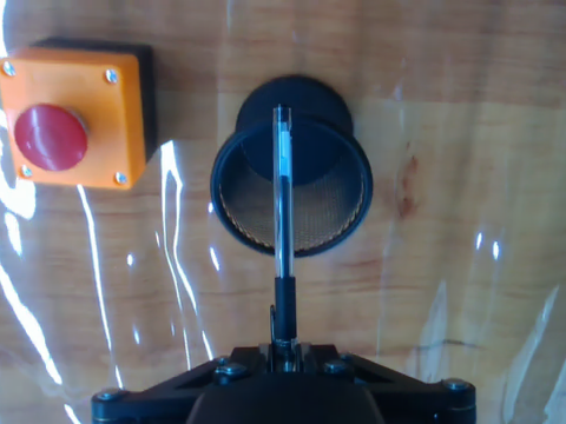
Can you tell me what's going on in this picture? A robot gripper holds a clear pen with a dark cap over a black mesh cup on a shiny wood-patterned surface, with a red push button on an orange box nearby.
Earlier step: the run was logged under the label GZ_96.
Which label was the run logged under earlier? GZ_96
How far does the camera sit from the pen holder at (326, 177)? 0.374 meters
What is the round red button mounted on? An orange and black box
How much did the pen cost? The photo can't tell us what the pen cost.
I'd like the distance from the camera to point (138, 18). 0.338 meters
